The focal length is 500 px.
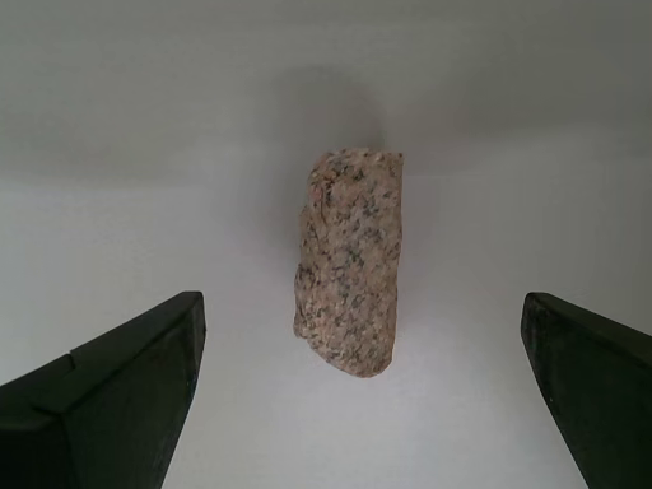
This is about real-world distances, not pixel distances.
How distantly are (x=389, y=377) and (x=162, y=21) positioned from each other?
0.422ft

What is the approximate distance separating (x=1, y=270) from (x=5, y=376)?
1.42 inches

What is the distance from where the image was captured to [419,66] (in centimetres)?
14.4

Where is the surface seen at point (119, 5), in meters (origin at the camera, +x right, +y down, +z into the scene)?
(-0.057, -0.066, 0.136)

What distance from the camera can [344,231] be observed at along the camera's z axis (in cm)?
12.1

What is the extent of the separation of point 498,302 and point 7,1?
0.169m

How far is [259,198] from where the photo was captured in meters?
0.151

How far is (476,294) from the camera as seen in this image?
0.163 metres

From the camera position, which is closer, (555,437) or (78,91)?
(78,91)

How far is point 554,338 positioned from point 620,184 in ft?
0.279

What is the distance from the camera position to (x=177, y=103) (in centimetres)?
14.3

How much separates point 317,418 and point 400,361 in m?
0.034

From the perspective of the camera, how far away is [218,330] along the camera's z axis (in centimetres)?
16.1

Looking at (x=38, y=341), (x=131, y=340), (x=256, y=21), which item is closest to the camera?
(x=131, y=340)

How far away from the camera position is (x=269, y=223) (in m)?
0.153

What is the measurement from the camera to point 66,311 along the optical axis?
0.517 feet

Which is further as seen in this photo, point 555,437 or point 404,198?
point 555,437

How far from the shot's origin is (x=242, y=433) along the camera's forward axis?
0.562 feet

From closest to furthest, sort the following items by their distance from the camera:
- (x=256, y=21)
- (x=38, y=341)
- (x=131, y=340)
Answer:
1. (x=131, y=340)
2. (x=256, y=21)
3. (x=38, y=341)

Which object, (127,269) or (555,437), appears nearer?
(127,269)

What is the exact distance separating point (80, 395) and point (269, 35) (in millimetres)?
110

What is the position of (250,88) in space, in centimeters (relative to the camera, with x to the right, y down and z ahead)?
(-2.2, -4.5, 14.3)

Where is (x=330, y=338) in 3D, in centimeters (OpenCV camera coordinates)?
(0.1, 2.3, 12.6)
